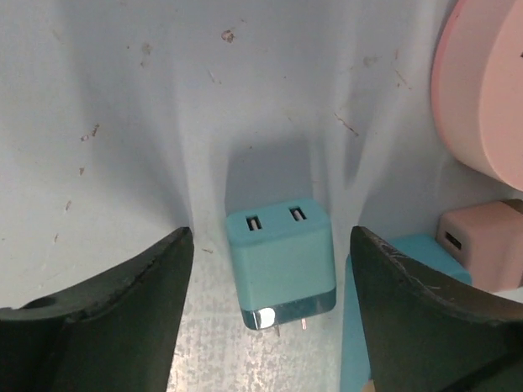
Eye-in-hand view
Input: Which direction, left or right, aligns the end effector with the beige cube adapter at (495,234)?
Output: right
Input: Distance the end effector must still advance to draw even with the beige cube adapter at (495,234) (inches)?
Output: 0.3in
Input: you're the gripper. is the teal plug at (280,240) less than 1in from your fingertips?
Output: yes
